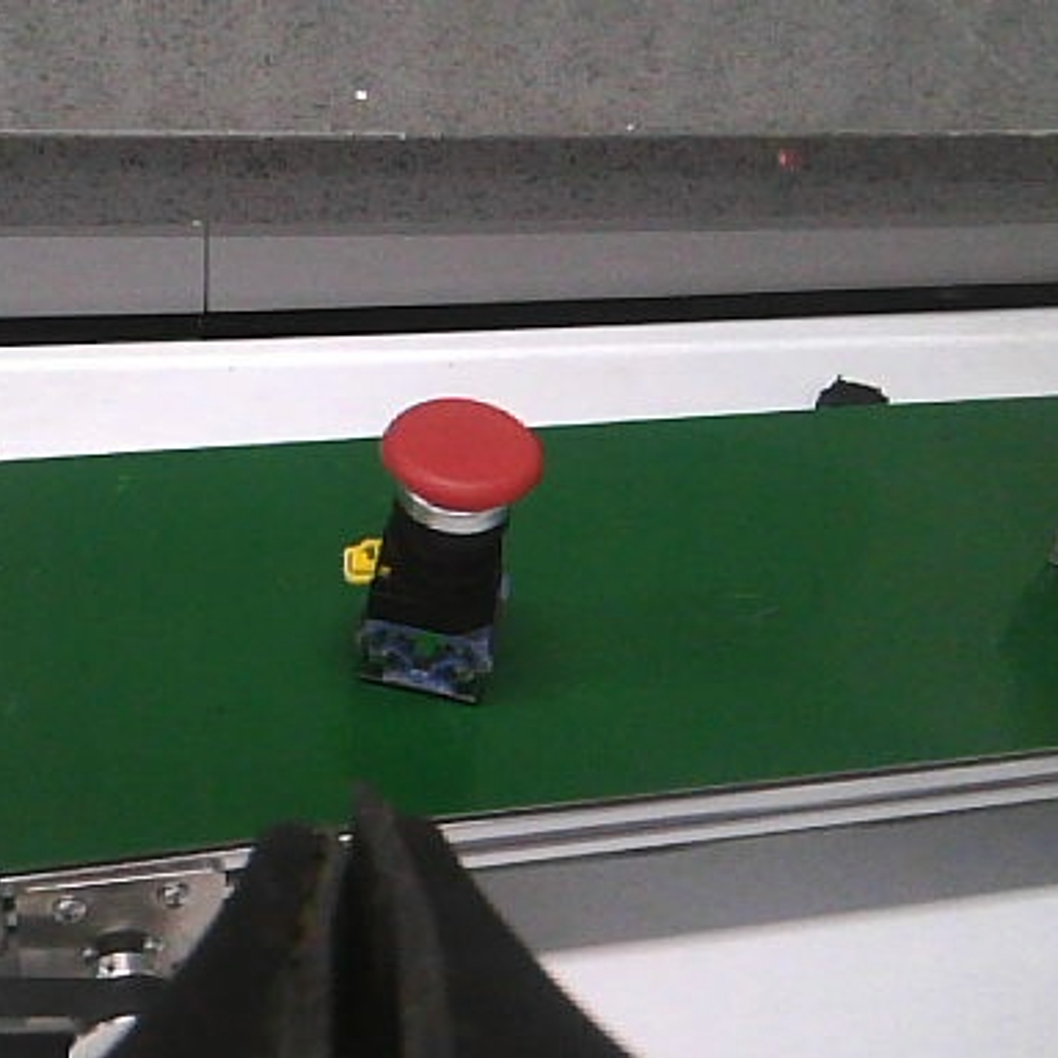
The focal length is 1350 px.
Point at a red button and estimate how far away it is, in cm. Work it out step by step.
Location: (458, 453)
Edges: (384, 455), (541, 455)
Size in the image = 541 - 384 = 157 px
Real size ~ 3.7 cm
Depth = focal length * real size / size in the image = 1350 * 3.7 / 157 = 31.8 cm
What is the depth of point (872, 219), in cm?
61.3
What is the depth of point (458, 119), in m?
0.538
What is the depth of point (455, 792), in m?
0.337
